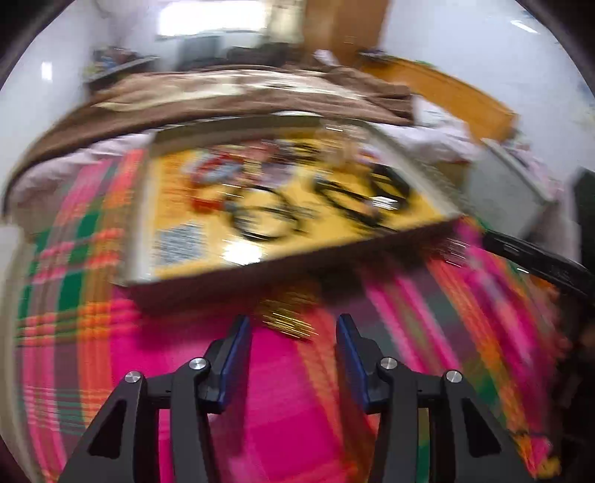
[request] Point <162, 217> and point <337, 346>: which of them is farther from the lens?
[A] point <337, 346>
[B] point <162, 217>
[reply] B
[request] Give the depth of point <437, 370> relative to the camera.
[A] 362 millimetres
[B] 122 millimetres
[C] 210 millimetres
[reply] B
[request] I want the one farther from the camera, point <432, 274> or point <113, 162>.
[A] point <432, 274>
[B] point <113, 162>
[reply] B
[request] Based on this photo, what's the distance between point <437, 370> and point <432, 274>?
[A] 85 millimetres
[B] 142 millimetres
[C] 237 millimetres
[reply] A
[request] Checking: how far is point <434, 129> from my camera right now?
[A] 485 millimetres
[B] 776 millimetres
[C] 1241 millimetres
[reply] B
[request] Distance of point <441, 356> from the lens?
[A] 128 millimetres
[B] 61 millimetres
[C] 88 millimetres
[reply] A
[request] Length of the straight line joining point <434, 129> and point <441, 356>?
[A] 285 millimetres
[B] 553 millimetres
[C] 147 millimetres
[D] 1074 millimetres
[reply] D
